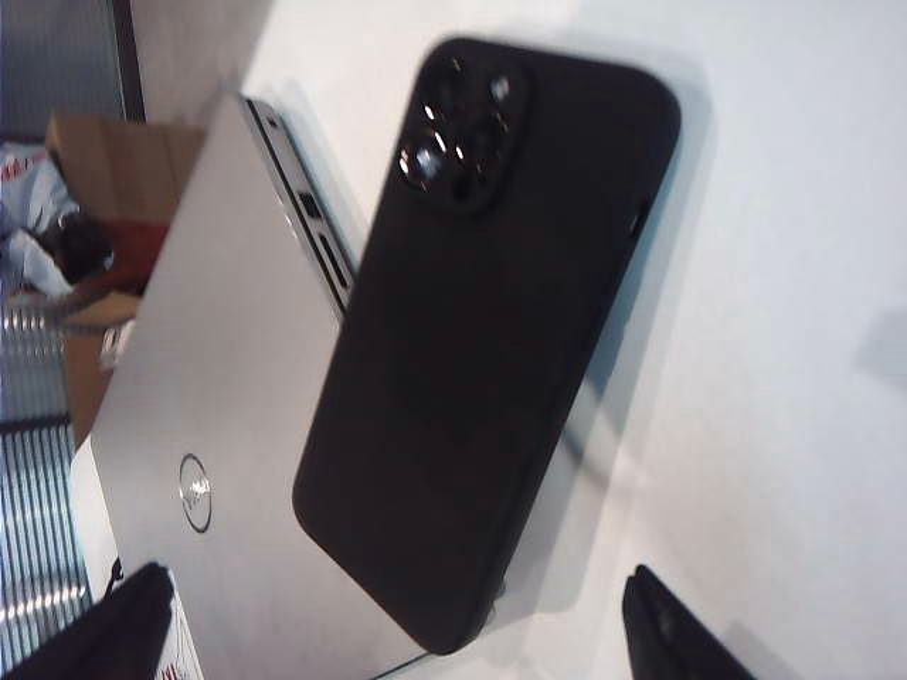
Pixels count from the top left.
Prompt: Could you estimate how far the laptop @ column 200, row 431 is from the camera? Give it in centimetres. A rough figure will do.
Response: Its depth is about 32 centimetres.

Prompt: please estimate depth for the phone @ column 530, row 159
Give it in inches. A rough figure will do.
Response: Estimated at 6 inches.

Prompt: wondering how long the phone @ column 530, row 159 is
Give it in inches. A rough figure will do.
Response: My estimate is 6 inches.

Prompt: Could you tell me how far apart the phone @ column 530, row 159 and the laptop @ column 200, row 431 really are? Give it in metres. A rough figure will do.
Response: About 0.23 metres, straight-line.

